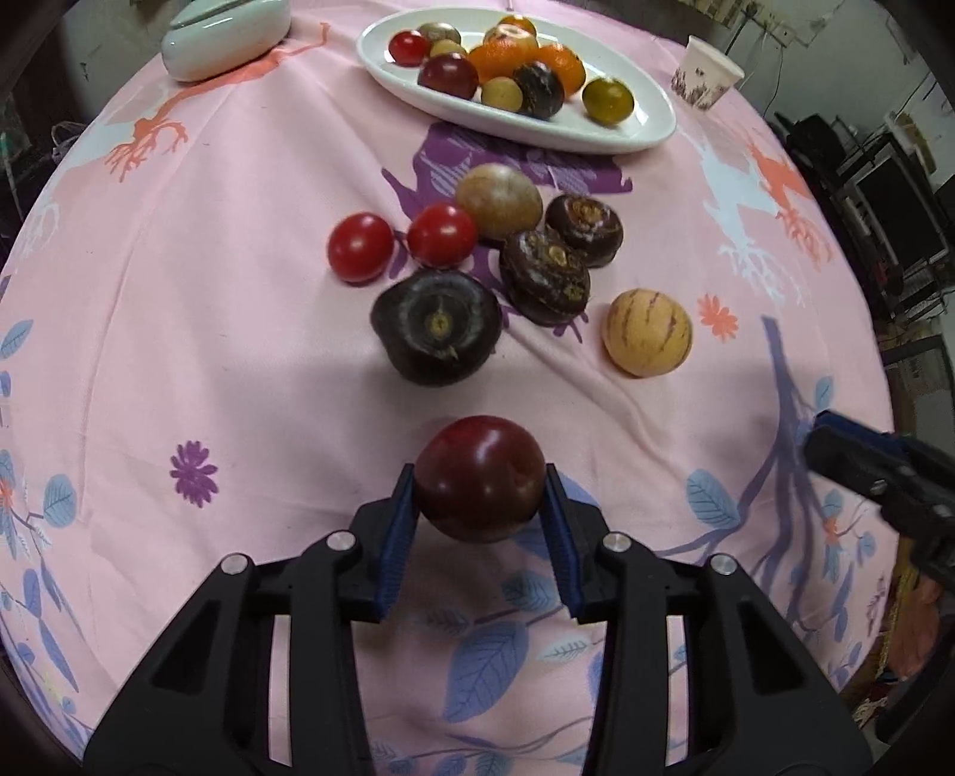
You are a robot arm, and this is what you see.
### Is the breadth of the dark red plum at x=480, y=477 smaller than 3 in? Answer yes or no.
Yes.

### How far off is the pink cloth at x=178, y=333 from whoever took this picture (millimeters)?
Close to 128 mm.

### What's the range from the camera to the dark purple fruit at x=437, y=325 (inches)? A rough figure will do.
The dark purple fruit at x=437, y=325 sits about 5 in away.

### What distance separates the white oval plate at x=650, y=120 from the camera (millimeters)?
218 mm, roughly.

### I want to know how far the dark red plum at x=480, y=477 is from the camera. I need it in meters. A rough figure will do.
It's roughly 0.10 m from the lens.

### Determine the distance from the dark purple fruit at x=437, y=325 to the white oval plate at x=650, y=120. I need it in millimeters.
Straight line: 261 mm.

